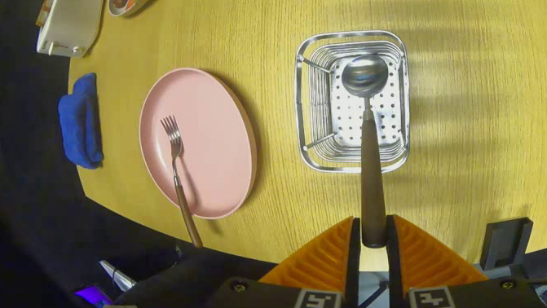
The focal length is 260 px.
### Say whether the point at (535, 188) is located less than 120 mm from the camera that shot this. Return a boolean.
false

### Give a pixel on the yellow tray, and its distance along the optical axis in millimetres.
I can't tell, because I don't see any yellow tray.

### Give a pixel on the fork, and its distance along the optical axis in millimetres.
(176, 170), 360 mm

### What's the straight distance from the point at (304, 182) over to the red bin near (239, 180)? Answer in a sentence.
I'd need a view that shows the red bin, and this one doesn't.

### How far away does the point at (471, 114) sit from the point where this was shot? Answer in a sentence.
That's 197 mm.

